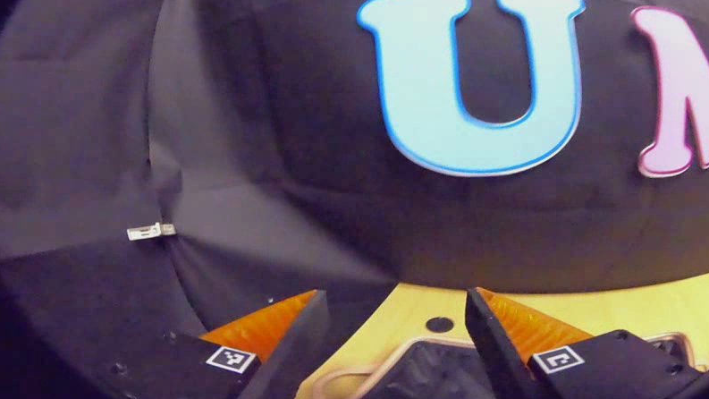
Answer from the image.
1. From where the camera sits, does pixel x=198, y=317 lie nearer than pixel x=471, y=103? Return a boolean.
False
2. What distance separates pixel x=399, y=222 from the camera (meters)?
0.481 m
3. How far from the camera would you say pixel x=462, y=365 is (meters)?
0.299 m
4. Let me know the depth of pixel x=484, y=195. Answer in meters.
0.388 m
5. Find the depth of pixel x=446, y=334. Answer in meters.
0.425 m
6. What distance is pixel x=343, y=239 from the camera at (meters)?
0.553 m
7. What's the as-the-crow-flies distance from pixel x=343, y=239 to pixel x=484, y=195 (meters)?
0.283 m
